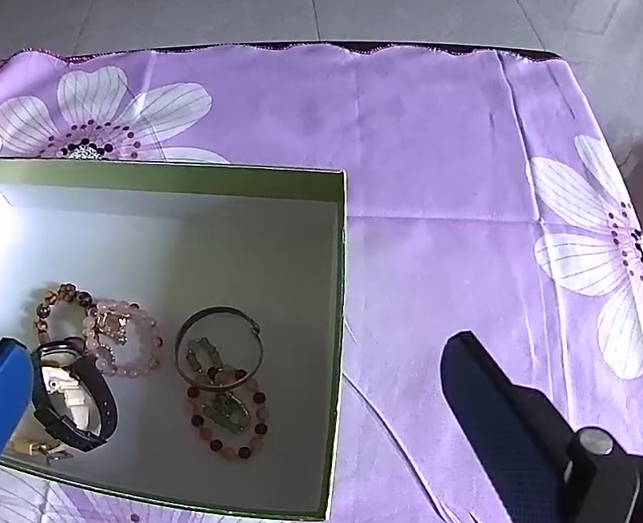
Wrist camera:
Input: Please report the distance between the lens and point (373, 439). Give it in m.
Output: Approx. 0.308 metres.
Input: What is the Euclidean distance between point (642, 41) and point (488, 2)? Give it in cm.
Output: Approx. 59.1 centimetres.
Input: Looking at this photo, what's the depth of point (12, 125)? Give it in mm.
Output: Approx. 393 millimetres.
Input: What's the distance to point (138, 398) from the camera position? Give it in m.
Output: Approx. 0.304 metres.
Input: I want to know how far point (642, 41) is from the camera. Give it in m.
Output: Approx. 1.245 metres.
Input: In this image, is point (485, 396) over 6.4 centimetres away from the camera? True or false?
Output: True.
